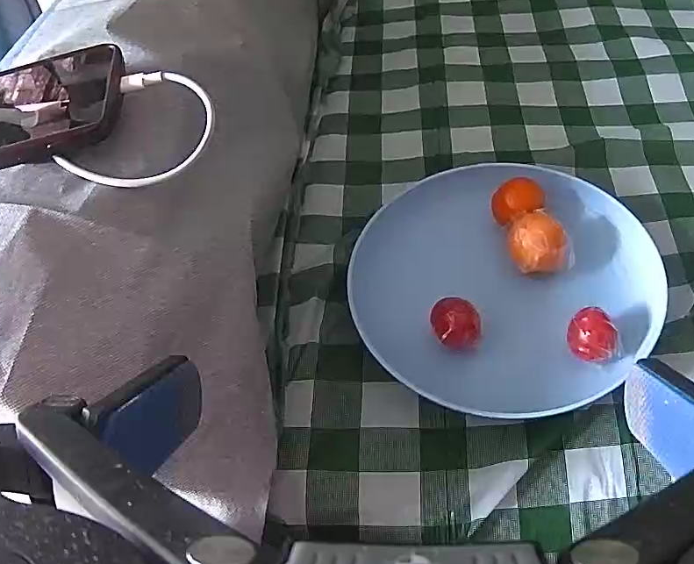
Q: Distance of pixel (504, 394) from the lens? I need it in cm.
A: About 35.2 centimeters.
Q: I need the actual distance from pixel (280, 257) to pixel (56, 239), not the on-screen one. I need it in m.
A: About 0.180 meters.
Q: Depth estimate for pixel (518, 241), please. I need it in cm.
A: About 39.0 centimeters.
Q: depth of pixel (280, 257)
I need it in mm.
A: About 432 millimeters.
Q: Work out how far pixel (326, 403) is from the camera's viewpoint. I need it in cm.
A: About 37.1 centimeters.
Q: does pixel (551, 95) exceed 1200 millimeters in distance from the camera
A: No.
